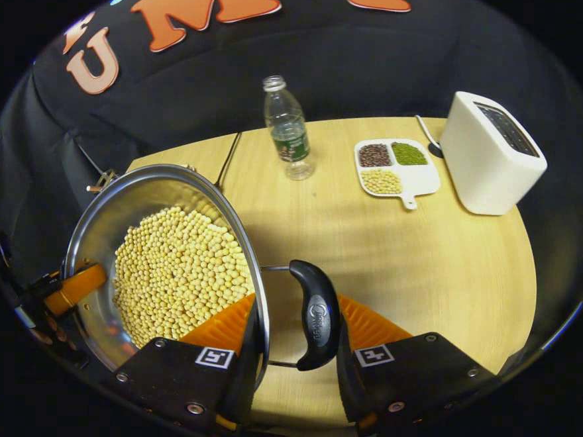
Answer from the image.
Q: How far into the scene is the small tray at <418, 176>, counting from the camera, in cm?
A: 33.3 centimeters
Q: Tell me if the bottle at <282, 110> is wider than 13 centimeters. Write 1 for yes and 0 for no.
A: 0
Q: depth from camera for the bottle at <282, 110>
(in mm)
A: 284 millimeters
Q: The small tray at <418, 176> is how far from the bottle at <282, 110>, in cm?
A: 26.8 centimeters
